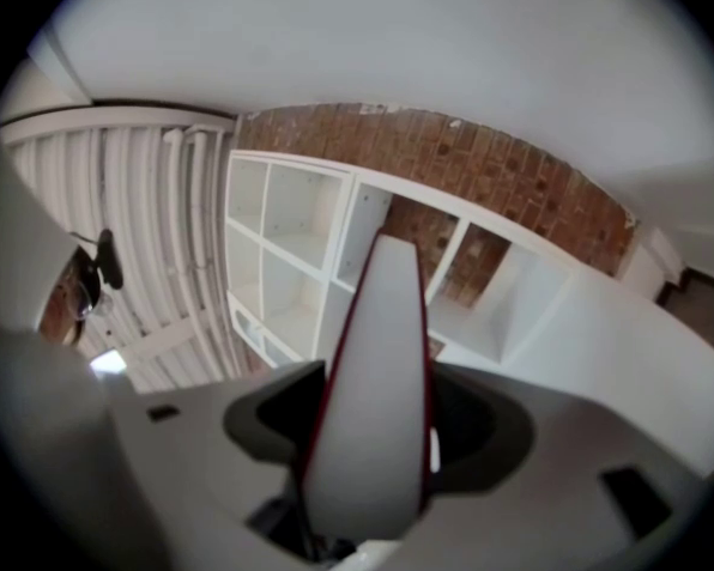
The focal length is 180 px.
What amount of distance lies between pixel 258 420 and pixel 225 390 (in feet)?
0.085

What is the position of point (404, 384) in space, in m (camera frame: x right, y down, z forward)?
(0.026, 0.057, 0.094)

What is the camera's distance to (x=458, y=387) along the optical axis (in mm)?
71

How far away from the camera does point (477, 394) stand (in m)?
0.060

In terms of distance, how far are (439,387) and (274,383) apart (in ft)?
0.282

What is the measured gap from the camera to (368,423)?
0.249 feet

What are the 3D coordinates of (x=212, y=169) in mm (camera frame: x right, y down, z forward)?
(-389, -300, 356)

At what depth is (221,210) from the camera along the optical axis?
44.3cm

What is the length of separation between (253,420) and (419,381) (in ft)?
0.283

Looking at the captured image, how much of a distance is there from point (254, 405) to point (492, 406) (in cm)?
8.8

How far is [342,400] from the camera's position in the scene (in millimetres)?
83

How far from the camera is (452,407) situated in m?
0.076

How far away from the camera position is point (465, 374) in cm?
8.0

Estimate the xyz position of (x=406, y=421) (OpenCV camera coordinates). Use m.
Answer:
(0.024, 0.070, 0.078)

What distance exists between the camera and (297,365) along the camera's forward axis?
10.1 cm

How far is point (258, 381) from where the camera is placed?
7.4 cm
